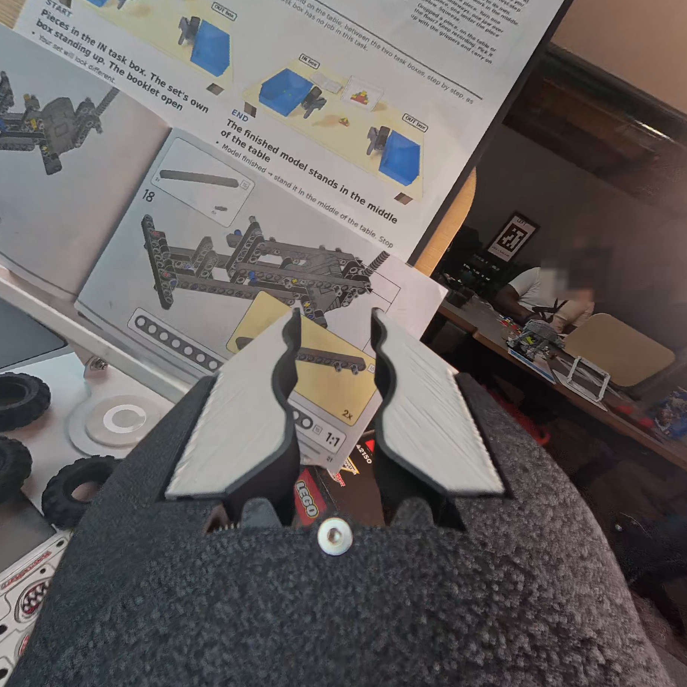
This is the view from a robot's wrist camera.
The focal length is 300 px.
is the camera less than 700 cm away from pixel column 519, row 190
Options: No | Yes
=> Yes
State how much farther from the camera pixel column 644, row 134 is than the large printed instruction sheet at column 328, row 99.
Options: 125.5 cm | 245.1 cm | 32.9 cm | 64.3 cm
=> 245.1 cm
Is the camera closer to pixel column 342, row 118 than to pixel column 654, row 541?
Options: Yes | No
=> Yes
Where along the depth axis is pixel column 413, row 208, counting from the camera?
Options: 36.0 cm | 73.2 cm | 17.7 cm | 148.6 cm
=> 17.7 cm
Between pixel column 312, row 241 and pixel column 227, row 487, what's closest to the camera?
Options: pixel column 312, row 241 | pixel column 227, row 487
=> pixel column 227, row 487
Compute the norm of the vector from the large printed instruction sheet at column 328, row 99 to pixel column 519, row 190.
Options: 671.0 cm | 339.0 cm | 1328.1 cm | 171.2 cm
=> 339.0 cm
